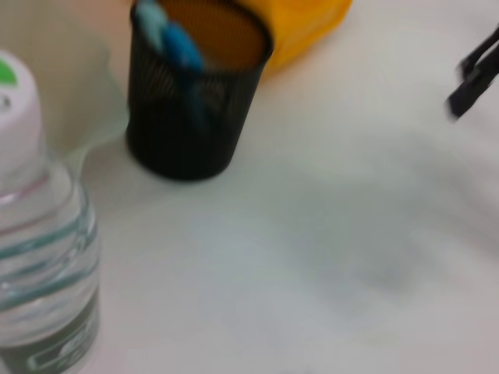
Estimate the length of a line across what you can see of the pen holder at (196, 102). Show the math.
Real size ≈ 7.8 cm
Opposite edges: (128, 87), (255, 91)
Size in the image = sqrt((255 - 128)^2 + (91 - 87)^2) = 127 px
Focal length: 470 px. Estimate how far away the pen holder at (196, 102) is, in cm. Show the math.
Depth = focal length * real size / size in the image = 470 * 7.8 / 127 = 28.9 cm
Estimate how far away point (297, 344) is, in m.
0.280
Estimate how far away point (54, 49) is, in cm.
33.0
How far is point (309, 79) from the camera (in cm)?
43.3
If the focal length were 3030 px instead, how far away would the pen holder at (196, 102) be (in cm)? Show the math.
Depth = focal length * real size / size in the image = 3030 * 7.8 / 127 = 186.1 cm
